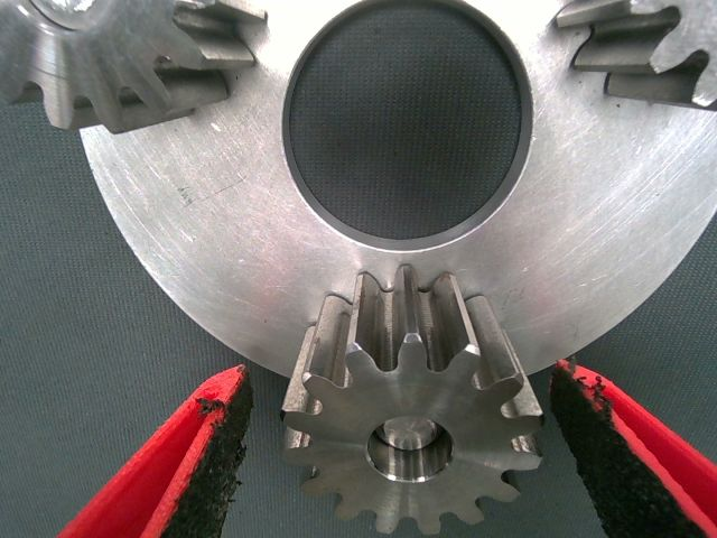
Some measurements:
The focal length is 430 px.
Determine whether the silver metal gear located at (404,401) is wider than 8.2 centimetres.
no
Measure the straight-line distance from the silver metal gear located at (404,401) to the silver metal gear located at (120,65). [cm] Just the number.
6.8
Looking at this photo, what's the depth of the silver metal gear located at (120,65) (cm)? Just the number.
5.8
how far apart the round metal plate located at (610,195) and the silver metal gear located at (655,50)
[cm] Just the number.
3.7
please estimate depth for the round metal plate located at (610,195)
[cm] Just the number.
8.9
